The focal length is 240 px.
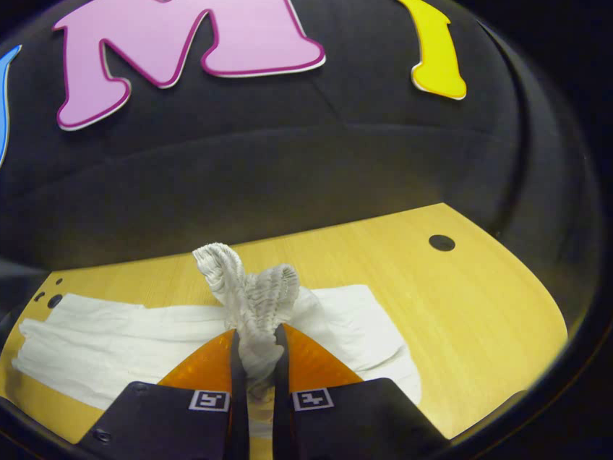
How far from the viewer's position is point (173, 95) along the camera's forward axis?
253mm

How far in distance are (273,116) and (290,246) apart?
1.049 feet

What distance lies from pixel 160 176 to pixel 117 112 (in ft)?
0.538

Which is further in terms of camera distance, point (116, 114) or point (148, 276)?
point (148, 276)

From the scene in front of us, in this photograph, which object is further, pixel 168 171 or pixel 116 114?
pixel 168 171

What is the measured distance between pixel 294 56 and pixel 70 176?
0.493 meters

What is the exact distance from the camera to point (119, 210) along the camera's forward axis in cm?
37.5

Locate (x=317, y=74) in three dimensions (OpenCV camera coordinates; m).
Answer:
(0.036, -0.289, 0.301)

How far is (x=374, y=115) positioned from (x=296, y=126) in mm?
164

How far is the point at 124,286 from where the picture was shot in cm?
42.7

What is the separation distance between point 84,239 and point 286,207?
529 millimetres

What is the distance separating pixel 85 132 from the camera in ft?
0.733

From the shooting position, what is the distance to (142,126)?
0.268 m

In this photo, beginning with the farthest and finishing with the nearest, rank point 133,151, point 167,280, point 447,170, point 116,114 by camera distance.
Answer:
1. point 447,170
2. point 167,280
3. point 133,151
4. point 116,114

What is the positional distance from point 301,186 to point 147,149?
311 millimetres

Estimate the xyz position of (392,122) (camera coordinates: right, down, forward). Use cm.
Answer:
(19.2, -24.8, 41.4)

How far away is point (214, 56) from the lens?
0.228m

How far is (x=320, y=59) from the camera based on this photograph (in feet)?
0.924

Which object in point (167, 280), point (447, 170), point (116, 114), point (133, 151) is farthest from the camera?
point (447, 170)

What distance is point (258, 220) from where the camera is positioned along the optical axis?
0.509 metres

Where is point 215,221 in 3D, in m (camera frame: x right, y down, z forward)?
(-0.197, -0.021, 0.473)

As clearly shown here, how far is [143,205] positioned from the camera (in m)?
0.385
